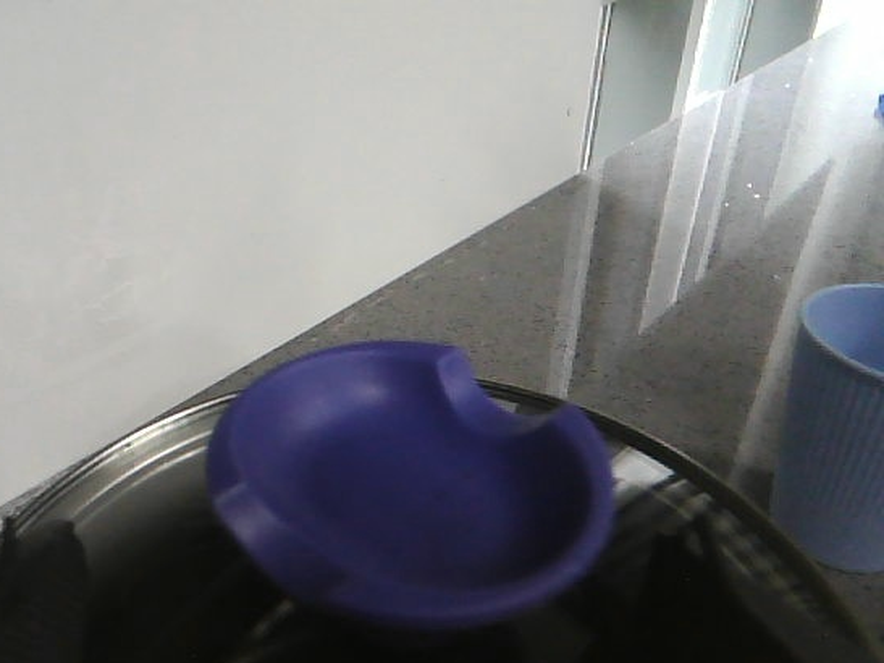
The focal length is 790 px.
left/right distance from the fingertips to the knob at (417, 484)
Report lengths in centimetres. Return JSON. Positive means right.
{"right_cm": 0.9}

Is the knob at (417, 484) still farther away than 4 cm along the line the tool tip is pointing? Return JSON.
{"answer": false}

